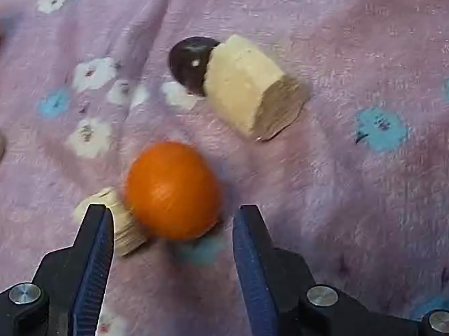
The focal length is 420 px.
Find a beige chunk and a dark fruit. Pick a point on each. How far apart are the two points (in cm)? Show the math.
Beige chunk: pixel (247, 89), depth ≈ 14.6 cm
Dark fruit: pixel (188, 59), depth ≈ 17.4 cm
Gap across the image ≈ 2.4 cm
Depth gap = 17.4 - 14.6 = 2.8 cm
Total distance = sqrt(gap across the image^2 + depth gap^2) = sqrt(2.4^2 + 2.8^2) = 3.7 cm
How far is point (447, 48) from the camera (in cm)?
15.9
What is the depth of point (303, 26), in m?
0.190
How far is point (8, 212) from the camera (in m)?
0.176
